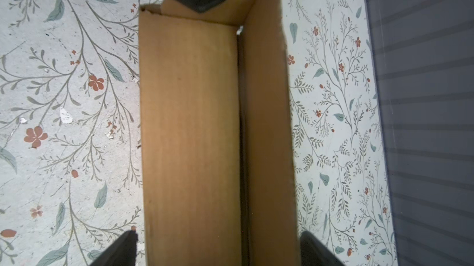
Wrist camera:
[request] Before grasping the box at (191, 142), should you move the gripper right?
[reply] No.
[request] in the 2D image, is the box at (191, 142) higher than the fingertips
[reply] Yes.
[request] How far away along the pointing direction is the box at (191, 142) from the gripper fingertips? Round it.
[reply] Around 2cm.
